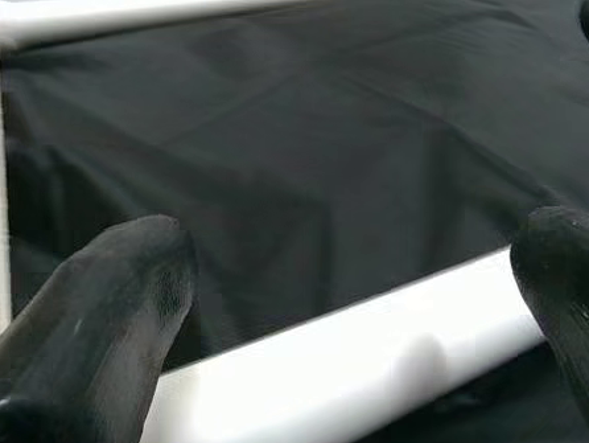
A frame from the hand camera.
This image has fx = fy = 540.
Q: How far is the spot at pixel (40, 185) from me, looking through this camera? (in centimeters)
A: 26cm
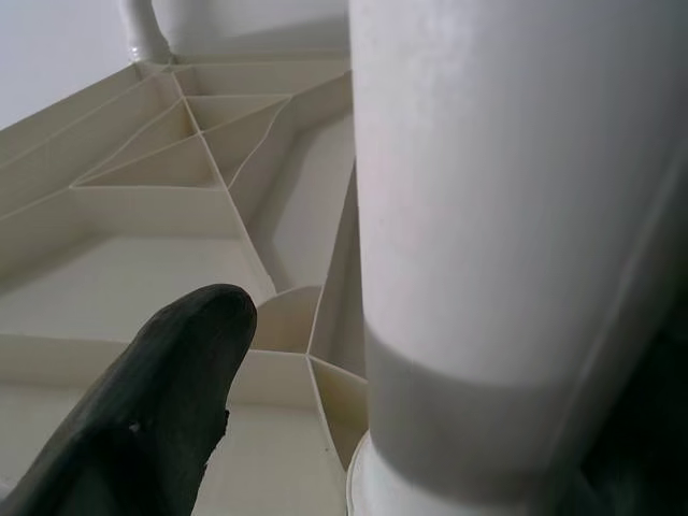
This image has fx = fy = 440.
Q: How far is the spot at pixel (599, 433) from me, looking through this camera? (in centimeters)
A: 6cm
